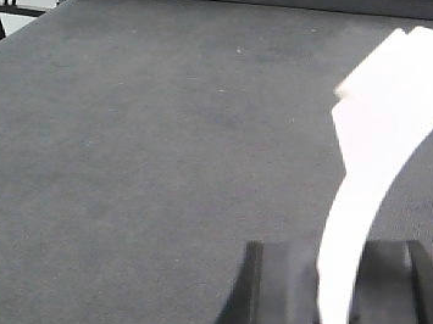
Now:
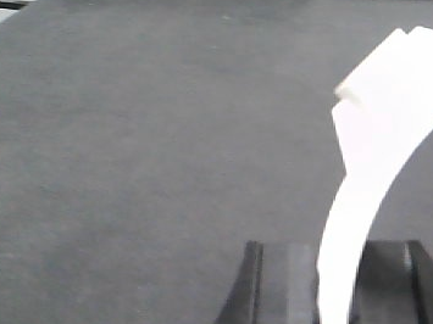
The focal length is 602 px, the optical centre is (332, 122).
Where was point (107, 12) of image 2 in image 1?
[108, 41]
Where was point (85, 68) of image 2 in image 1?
[71, 115]
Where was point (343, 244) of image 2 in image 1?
moved
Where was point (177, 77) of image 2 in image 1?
[174, 131]
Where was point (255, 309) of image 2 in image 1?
on the gripper
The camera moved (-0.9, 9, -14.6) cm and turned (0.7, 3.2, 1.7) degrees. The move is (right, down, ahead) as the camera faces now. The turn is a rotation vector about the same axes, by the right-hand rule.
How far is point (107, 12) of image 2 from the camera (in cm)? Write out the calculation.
In image 1: (108, 41)
Lens distortion: small
Corrected for the turn = (108, 41) rotated by (-0.7, -3.2, -1.7) degrees = (67, 54)
Shift in y = 54 - 12 = 42 px
Pixels from centre = 54 - 122 = -68 px
Depth = (focal length * move down - pixels from centre * move ahead) / shift = (602 * 9 - (-68) * (-14.6)) / 42 = (5418 - 992.8) / 42 = 4425.2 / 42 = 105.4 cm
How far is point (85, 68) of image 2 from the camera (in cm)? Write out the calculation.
In image 1: (71, 115)
Lens distortion: small
Corrected for the turn = (71, 115) rotated by (-0.7, -3.2, -1.7) degrees = (30, 131)
Shift in y = 131 - 68 = 63 px
Pixels from centre = 131 - 122 = 9 px
Depth = (focal length * move down - pixels from centre * move ahead) / shift = (602 * 9 - 9 * (-14.6)) / 63 = (5418 - (-131.4)) / 63 = 5549.4 / 63 = 88.1 cm
